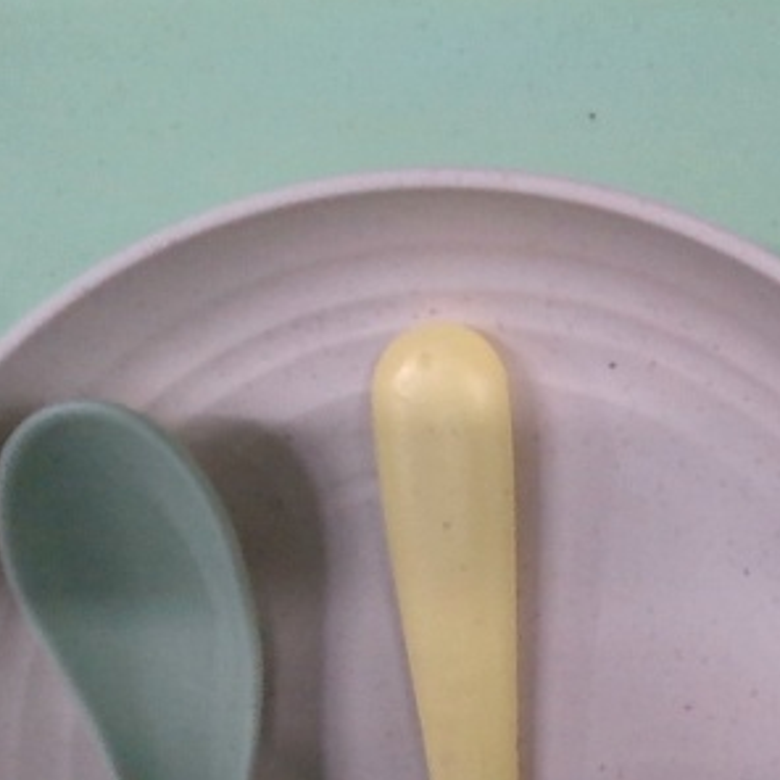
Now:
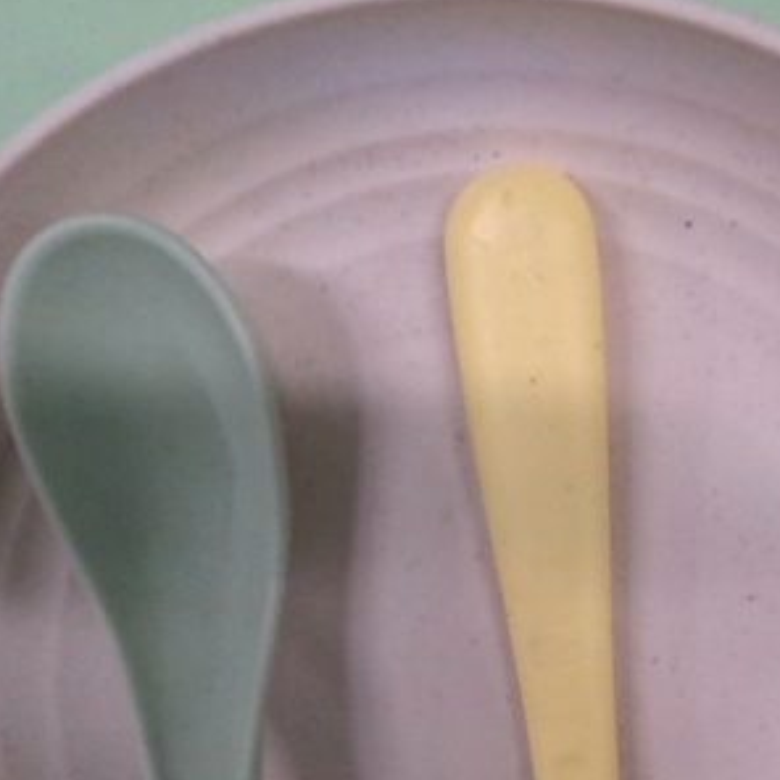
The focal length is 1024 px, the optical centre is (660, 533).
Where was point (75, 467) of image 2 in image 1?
[70, 617]
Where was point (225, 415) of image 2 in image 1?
[198, 566]
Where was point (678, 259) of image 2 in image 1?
[605, 397]
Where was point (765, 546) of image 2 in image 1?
[698, 655]
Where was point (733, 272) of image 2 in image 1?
[656, 406]
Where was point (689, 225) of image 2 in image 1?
[613, 365]
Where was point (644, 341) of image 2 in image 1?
[577, 472]
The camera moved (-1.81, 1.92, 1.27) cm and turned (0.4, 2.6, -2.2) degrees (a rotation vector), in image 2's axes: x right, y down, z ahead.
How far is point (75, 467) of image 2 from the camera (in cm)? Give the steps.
In image 1: (70, 617)
Lens distortion: small
Corrected for the turn = (70, 617) rotated by (-0.4, -2.6, 2.2) degrees = (3, 602)
Shift in y = 602 − 467 = 135 px
Pixels from centre = 602 − 533 = 69 px
Depth = (focal length × move down − pixels from centre × move ahead) ÷ shift = (1024 × 1.92 − 69 × 1.27) ÷ 135 = (1966.08 − 87.63) ÷ 135 = 1878.45 ÷ 135 = 13.9 cm
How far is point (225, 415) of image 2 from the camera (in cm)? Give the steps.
In image 1: (198, 566)
Lens distortion: small
Corrected for the turn = (198, 566) rotated by (-0.4, -2.6, 2.2) degrees = (140, 555)
Shift in y = 555 − 415 = 140 px
Pixels from centre = 555 − 533 = 22 px
Depth = (focal length × move down − pixels from centre × move ahead) ÷ shift = (1024 × 1.92 − 22 × 1.27) ÷ 140 = (1966.08 − 27.94) ÷ 140 = 1938.14 ÷ 140 = 13.8 cm
